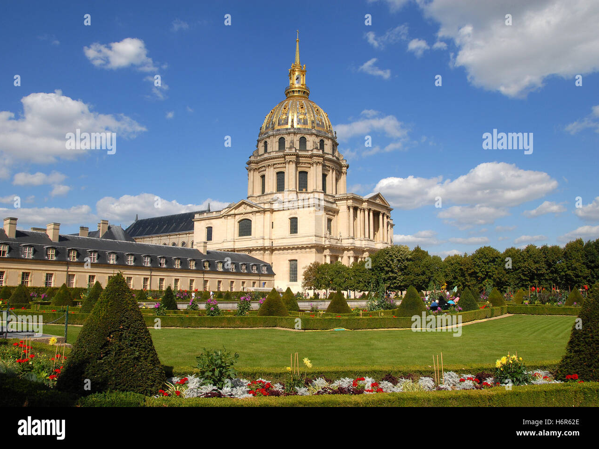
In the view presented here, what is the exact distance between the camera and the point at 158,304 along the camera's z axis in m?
26.1

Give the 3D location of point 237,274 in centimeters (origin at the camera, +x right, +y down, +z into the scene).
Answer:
(-778, 625, 5761)

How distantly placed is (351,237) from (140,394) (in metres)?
60.7

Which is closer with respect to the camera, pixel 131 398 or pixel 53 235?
pixel 131 398

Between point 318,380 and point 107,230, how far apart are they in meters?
57.7

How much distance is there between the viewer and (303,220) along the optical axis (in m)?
65.2

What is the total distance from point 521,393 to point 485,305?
2974 cm

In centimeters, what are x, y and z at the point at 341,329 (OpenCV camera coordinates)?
(209, 524, 2293)

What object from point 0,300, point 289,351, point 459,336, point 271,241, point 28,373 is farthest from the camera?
point 271,241

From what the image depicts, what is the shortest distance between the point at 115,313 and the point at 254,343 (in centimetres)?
935

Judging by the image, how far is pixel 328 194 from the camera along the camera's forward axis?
73.7m

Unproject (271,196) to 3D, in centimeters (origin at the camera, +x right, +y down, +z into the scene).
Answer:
(-448, -442, 7274)

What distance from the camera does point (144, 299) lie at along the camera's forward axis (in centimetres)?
3707

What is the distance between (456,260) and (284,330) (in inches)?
1580

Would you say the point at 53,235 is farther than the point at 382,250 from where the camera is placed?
No

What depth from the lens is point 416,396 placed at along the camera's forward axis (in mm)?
7844

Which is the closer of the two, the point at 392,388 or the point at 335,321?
the point at 392,388

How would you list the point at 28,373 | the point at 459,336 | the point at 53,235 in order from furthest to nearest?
1. the point at 53,235
2. the point at 459,336
3. the point at 28,373

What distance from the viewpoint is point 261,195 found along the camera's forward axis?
74.6m

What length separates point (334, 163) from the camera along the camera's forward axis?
75.4 m

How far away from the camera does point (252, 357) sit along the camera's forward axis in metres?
13.6

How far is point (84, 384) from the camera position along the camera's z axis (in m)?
7.53
